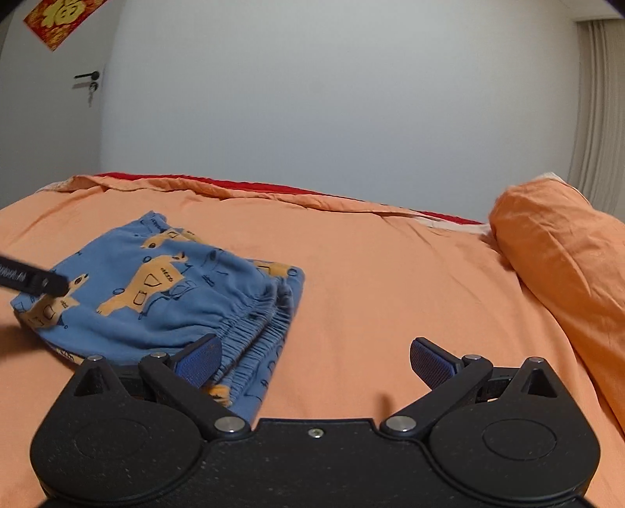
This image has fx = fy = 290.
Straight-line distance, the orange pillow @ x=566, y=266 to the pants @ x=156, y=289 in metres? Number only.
0.419

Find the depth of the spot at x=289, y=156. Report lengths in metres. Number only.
1.368

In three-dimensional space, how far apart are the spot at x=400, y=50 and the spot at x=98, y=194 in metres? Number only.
1.495

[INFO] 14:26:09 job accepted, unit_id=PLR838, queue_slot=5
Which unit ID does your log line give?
The unit ID in the log is PLR838.

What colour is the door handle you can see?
Black.

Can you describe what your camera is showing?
Folded, patterned blue clothing lies on a bed with orange bedding, with a pale wall and a door behind it and black gripper jaws in front.

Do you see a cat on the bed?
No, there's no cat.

